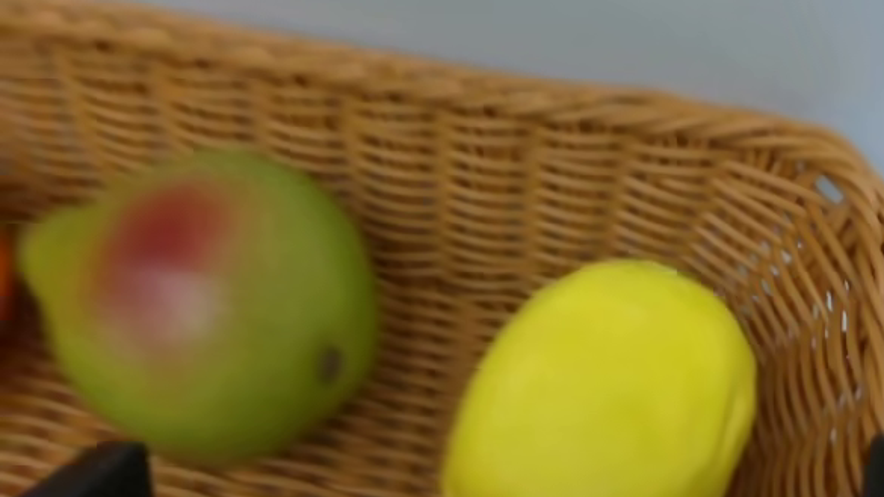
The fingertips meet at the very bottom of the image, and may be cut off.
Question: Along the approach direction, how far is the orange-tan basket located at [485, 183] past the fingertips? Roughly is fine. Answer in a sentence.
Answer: Along where the gripper points, the separation between its tips and the orange-tan basket located at [485, 183] is 0.13 m.

